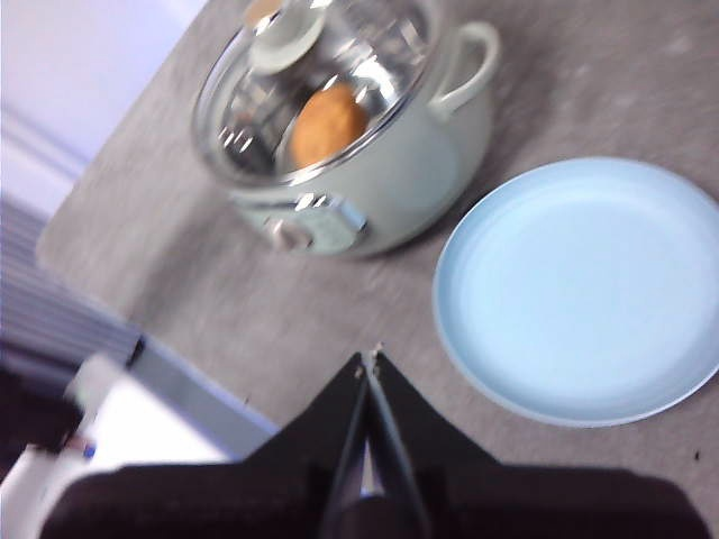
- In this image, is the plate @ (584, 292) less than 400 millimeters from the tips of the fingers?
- Yes
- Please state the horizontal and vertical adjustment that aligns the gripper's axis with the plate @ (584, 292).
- Right 156 millimeters, then down 76 millimeters
